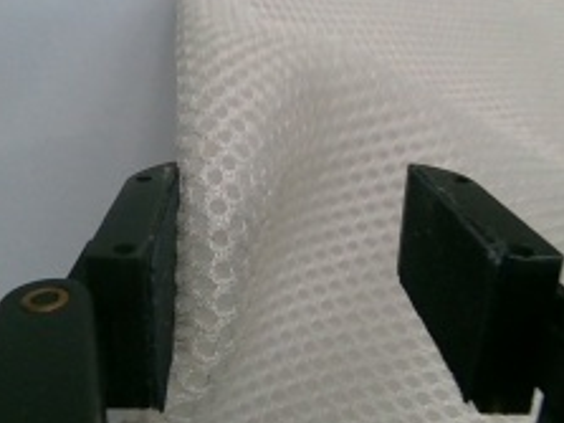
### From the camera, how far is the point at x=537, y=160? Reply in plain English.
The camera is 229mm from the point at x=537, y=160.

### From the camera, how far is the point at x=6, y=272? Reply in plain English.
The camera is 144mm from the point at x=6, y=272.

### From the camera, how far is the point at x=61, y=224? Reply in plain English.
The camera is 154mm from the point at x=61, y=224.

### From the camera, how far is the point at x=438, y=120? Reply in plain English.
The camera is 192mm from the point at x=438, y=120.

### From the camera, how far is the point at x=221, y=193? Reply in plain English.
The camera is 124mm from the point at x=221, y=193.

### From the camera, how far is the point at x=342, y=244? Reply in plain English.
The camera is 170mm from the point at x=342, y=244.

### I want to know how far the point at x=418, y=363 is from the camera. Reply in plain English.
It's roughly 171mm from the lens.

